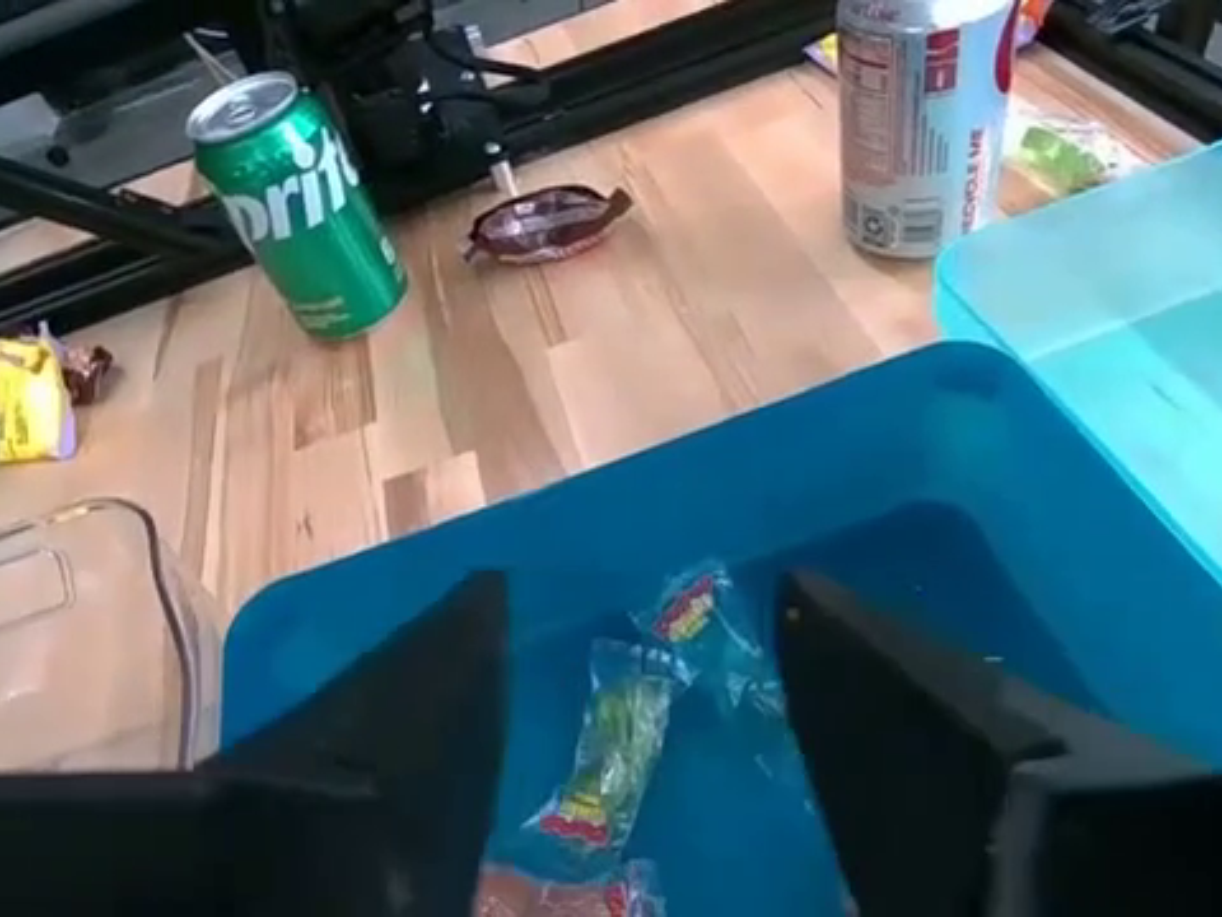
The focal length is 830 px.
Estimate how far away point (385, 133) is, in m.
0.475
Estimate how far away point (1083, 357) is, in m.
0.320
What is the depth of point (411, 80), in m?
0.475
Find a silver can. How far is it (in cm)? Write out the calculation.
Position in the image: (925, 49)
Opposite edges: (841, 129), (1004, 129)
Size in the image = 1004 - 841 = 163 px
Real size ≈ 6.2 cm
Distance = focal length * real size / size in the image = 830 * 6.2 / 163 = 31.6 cm
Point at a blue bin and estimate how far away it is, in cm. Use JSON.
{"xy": [912, 482], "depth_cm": 29.1}
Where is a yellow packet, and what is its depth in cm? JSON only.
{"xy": [26, 398], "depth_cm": 44.8}
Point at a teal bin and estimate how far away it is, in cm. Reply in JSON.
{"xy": [1174, 294], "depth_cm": 32.2}
